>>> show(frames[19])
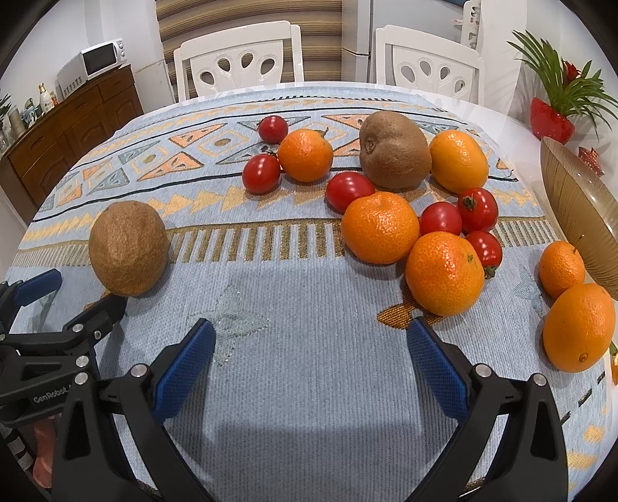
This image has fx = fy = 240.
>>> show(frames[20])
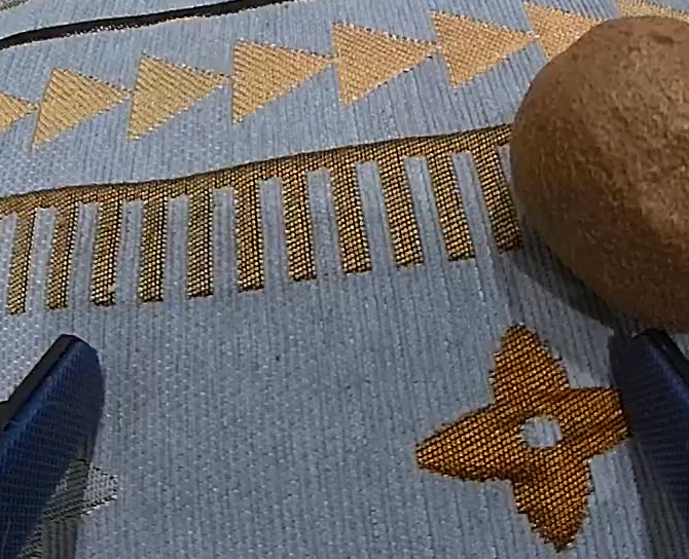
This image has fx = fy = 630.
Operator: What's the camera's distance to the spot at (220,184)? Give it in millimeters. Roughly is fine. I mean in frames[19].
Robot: 181
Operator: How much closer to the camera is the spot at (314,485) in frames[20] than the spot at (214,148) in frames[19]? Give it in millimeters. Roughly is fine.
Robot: 109
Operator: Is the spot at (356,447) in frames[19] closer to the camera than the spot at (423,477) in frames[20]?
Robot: Yes.
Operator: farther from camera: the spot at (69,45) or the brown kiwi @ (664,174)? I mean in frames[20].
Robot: spot at (69,45)
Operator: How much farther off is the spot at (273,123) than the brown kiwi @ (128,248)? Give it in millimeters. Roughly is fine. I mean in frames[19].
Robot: 100
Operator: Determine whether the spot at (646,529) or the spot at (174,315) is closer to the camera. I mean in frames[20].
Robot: spot at (646,529)
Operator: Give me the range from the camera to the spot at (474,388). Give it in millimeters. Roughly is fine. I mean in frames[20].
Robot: 115
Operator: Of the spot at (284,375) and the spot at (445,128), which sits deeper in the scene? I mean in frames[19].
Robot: spot at (445,128)
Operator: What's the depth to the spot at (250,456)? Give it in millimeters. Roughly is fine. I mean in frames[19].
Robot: 74
